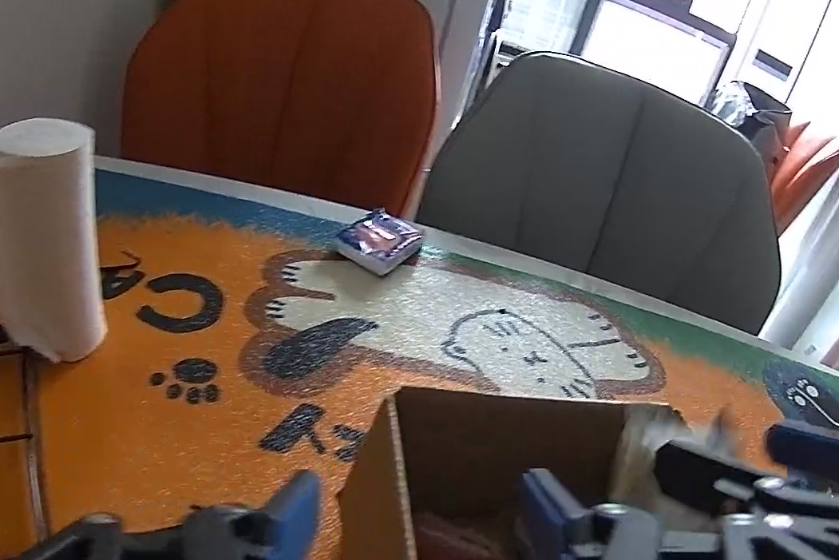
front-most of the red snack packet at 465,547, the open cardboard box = open cardboard box
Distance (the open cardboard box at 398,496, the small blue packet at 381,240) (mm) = 314
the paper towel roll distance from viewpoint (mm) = 265
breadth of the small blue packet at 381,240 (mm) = 61
